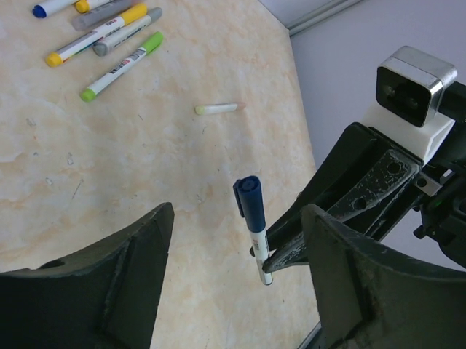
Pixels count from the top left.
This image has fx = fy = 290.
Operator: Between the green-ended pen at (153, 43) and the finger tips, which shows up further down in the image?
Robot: In the image, the finger tips appear further down.
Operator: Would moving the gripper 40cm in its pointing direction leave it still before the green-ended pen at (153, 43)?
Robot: no
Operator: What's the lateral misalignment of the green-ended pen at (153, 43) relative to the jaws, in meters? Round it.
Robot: 0.10m to the left to line up with the green-ended pen at (153, 43).
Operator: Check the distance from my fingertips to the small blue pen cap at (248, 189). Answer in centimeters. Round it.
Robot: 2cm away.
